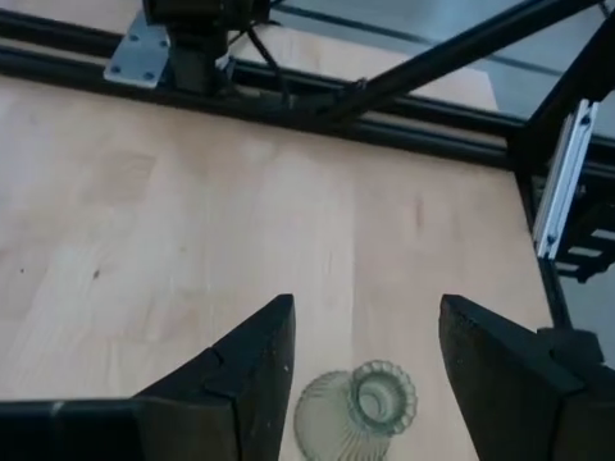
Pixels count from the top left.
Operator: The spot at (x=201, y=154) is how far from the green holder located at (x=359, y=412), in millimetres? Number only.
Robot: 283
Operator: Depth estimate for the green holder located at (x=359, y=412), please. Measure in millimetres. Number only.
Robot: 212
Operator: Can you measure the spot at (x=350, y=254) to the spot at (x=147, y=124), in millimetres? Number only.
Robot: 234
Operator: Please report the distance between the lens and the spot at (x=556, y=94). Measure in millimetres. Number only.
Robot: 394
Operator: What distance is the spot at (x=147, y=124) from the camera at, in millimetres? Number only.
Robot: 411
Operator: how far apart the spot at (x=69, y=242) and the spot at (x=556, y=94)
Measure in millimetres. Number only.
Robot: 458
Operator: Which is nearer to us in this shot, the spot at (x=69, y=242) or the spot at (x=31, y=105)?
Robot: spot at (x=69, y=242)
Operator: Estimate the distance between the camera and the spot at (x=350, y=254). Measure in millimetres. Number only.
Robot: 367
